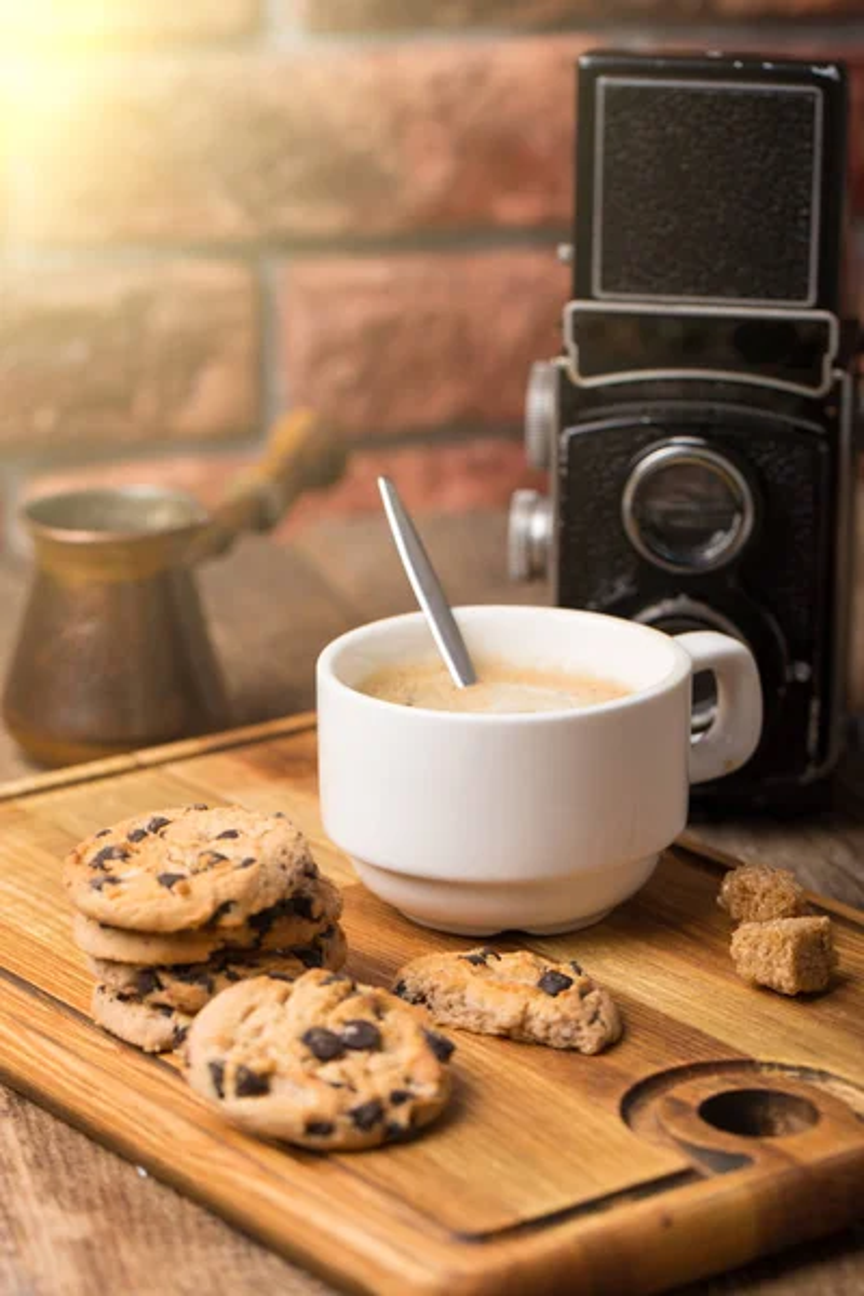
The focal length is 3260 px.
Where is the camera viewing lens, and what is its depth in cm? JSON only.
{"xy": [687, 508], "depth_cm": 87.9}
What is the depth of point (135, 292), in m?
1.250
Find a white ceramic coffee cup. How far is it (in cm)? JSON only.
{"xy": [525, 772], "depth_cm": 77.2}
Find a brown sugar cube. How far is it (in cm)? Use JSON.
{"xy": [785, 953], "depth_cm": 76.3}
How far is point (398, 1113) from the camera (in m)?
0.696
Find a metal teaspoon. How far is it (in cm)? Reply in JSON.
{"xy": [426, 588], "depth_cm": 83.1}
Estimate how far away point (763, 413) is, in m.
0.869
